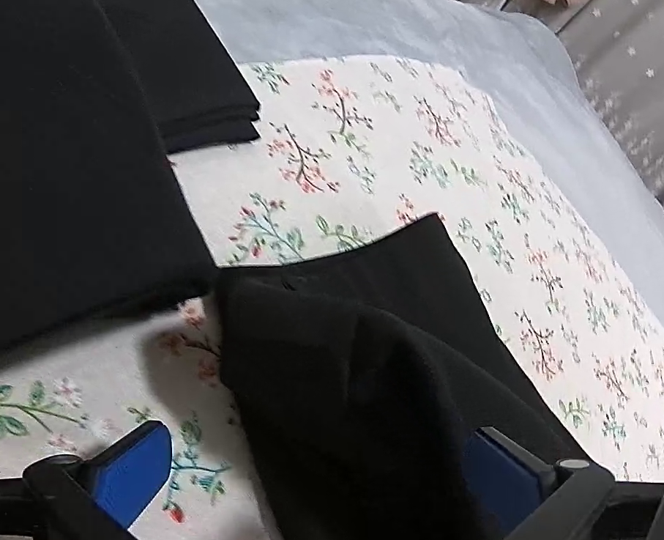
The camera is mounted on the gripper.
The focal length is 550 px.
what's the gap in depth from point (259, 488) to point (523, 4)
about 181.8 cm
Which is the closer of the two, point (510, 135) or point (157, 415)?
point (157, 415)
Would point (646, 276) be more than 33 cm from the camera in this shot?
yes
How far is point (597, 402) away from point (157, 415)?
about 35.0 cm
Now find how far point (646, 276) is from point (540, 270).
about 39.2 cm
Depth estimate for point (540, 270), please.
about 42.6 cm
